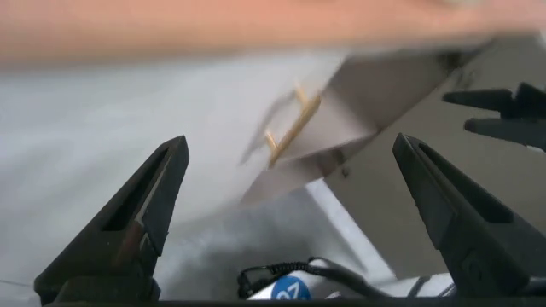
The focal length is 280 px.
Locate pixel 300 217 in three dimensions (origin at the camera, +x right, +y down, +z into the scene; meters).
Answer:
(0.107, 0.219, 1.012)

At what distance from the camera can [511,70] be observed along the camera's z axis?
483 millimetres

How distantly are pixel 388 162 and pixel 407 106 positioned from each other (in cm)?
15.9

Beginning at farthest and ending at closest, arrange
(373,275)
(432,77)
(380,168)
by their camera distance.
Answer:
(373,275), (380,168), (432,77)

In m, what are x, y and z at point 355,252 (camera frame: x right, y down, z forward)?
(0.311, 0.351, 1.021)

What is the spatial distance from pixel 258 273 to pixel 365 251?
0.552 metres

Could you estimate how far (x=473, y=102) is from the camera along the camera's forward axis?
31.7 cm

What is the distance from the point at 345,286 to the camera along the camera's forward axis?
68.2cm

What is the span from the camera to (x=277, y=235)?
3.108ft

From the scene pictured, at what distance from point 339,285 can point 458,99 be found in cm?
52.6

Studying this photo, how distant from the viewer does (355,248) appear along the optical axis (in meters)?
1.031

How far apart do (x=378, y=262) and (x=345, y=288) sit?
41.9 cm

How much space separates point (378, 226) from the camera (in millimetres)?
854

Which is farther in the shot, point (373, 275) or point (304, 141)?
point (373, 275)

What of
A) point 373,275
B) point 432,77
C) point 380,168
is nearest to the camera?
point 432,77

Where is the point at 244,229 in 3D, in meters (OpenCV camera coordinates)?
(-0.089, 0.237, 0.915)

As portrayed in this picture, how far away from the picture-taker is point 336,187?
0.915 metres

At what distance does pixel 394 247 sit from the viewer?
845mm

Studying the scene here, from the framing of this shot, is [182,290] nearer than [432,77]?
No

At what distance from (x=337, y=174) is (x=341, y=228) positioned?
27.7 cm

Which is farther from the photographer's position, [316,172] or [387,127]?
[316,172]

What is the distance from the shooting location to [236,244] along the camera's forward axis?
0.883m

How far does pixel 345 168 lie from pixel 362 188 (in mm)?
80
